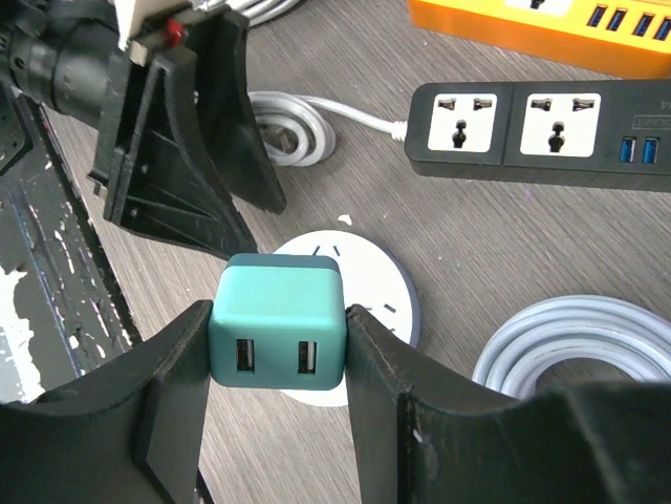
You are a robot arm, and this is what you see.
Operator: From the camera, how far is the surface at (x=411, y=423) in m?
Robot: 0.070 m
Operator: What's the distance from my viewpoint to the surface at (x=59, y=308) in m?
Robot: 0.386 m
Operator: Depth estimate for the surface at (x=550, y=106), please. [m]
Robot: 0.261 m
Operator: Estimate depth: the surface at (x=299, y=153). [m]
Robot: 0.287 m
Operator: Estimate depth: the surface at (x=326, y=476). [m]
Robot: 0.293 m
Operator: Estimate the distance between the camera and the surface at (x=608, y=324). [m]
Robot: 0.224 m
